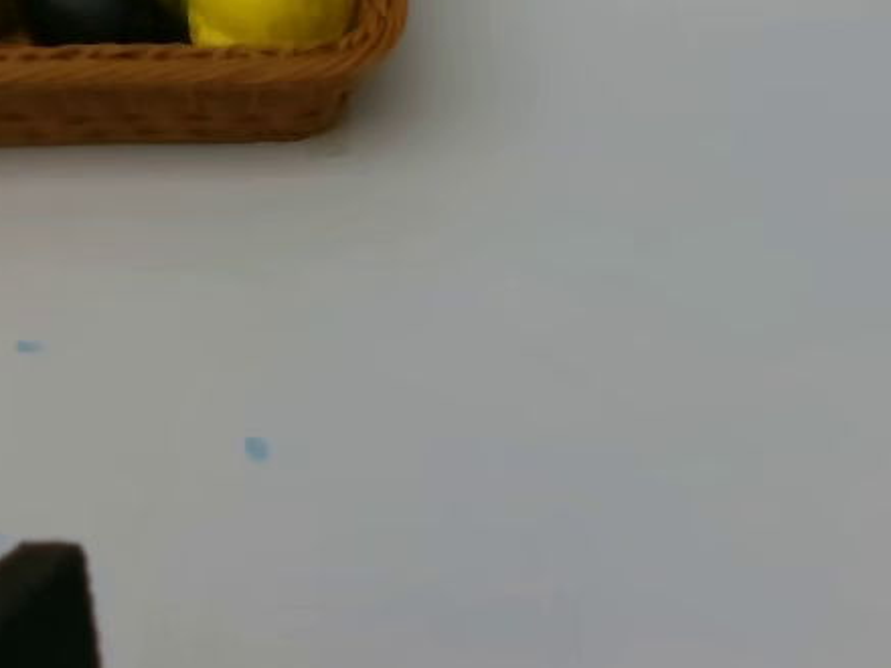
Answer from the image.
For the fingertips to be even with the orange basket at (102, 94), the arm must advance 389 mm.
With respect to the gripper tips, the lateral displacement of the orange basket at (102, 94) is 165 mm to the left.
